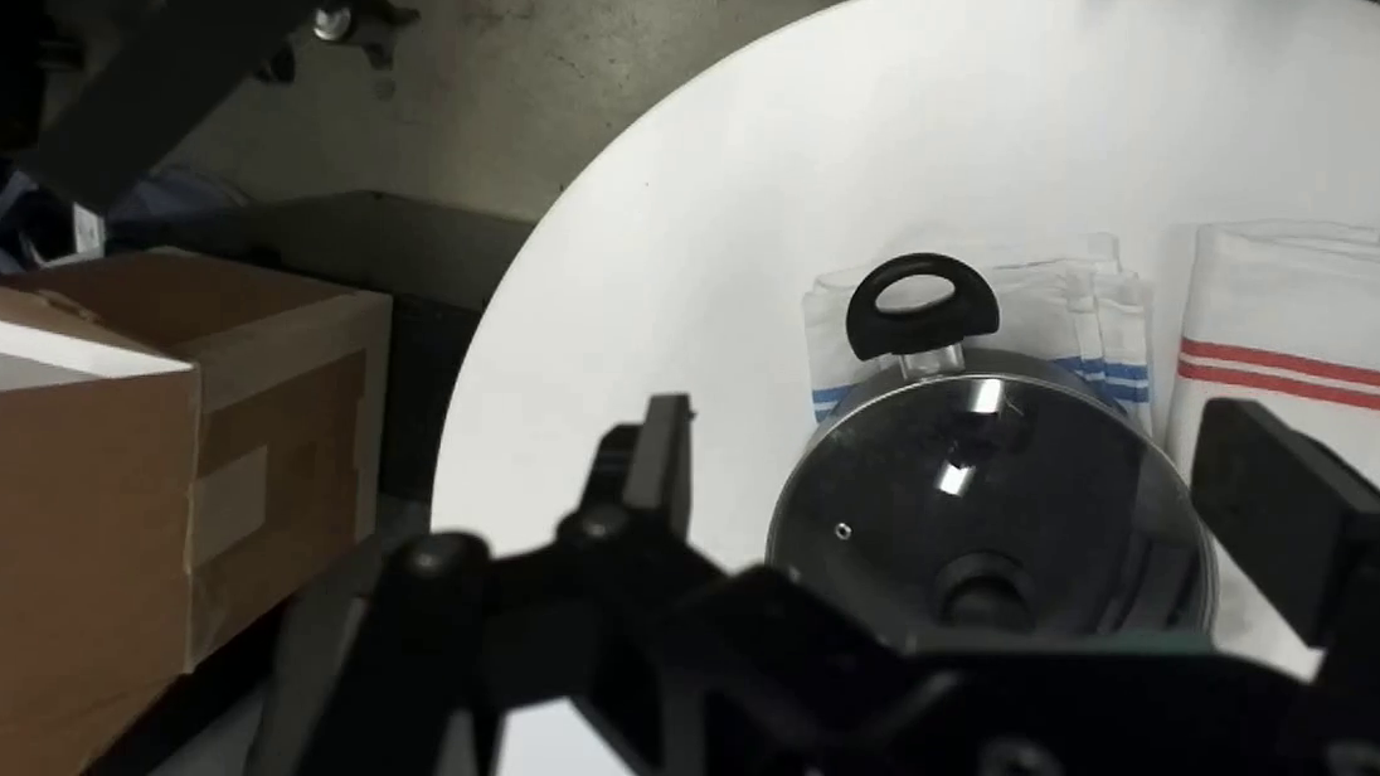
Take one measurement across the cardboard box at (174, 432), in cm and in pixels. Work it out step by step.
Real size ≈ 39.9 cm
Edges: (174, 255), (174, 675)
Size in the image = 675 − 255 = 420 px
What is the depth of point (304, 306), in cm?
84.8
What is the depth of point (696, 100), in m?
0.611
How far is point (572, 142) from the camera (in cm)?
145.7
